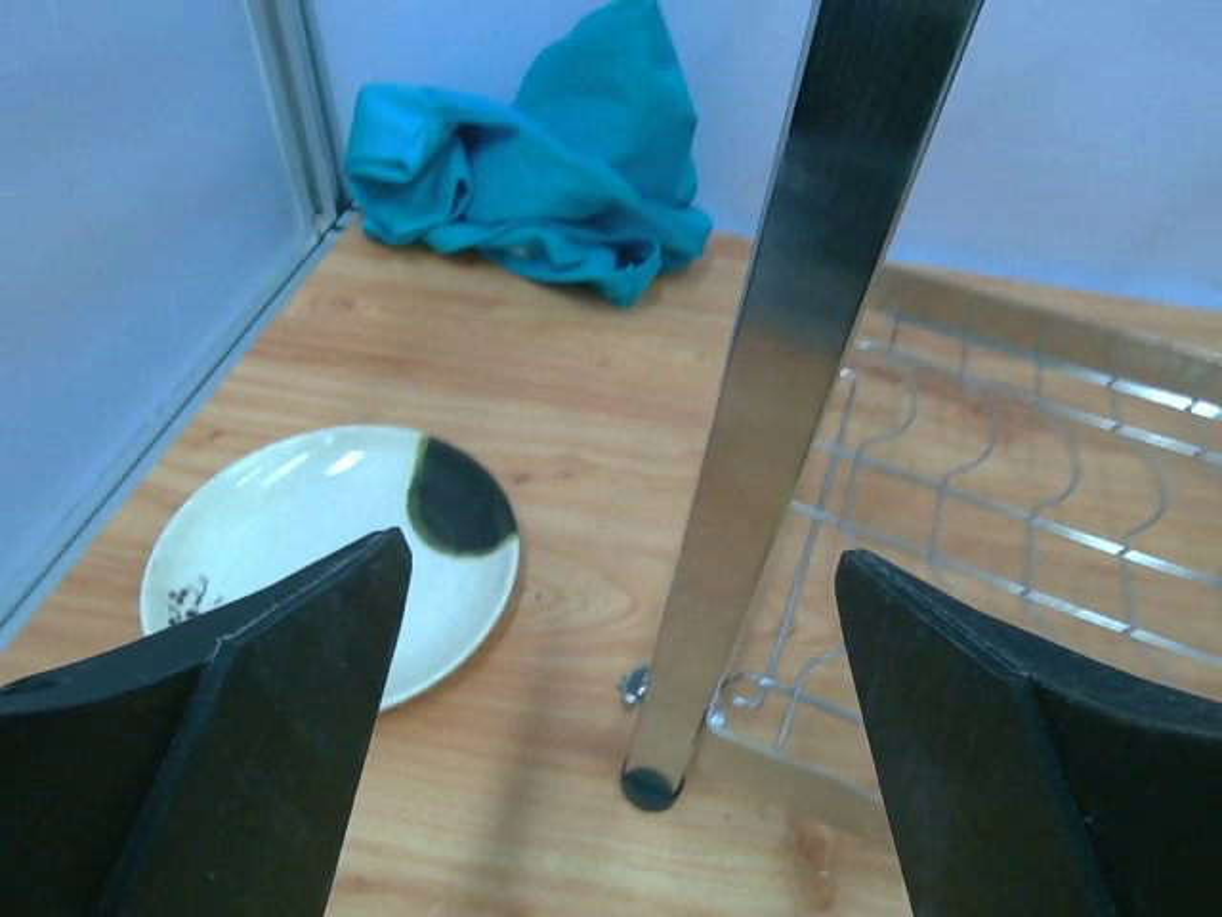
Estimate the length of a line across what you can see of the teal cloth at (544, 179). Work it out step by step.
True size ≈ 22.0 cm
Edges: (374, 238), (693, 128)
Apparent size = √((693 − 374)² + (238 − 128)²) = 337 px
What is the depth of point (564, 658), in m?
0.309
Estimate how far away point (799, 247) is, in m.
0.114
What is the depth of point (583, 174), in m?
0.428
